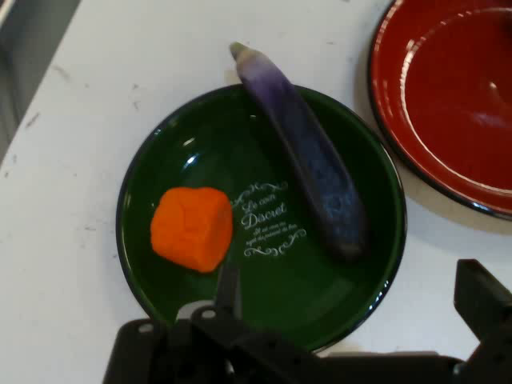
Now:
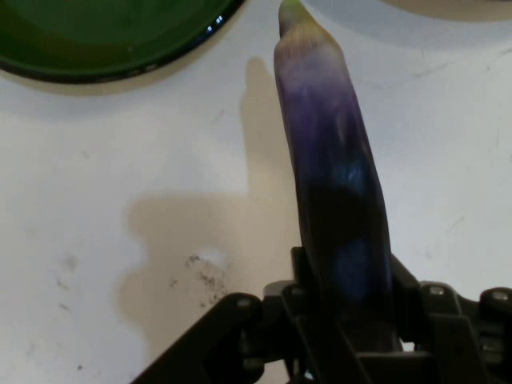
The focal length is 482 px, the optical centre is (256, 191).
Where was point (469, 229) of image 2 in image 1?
out of view
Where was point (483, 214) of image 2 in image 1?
out of view
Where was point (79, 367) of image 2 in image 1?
out of view
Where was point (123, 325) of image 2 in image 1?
out of view
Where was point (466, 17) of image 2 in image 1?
out of view
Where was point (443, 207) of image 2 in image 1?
out of view
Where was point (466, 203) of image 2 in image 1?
out of view
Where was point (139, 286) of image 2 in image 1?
out of view
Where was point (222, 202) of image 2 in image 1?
out of view
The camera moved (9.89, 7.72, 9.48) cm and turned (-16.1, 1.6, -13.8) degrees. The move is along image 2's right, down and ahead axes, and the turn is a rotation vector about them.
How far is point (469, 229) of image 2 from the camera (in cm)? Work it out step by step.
Same point in image 1: out of view, so can't triangulate
Estimated depth ≈ 28.2 cm
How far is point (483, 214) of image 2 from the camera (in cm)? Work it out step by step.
Same point in image 1: out of view, so can't triangulate
Estimated depth ≈ 28.2 cm
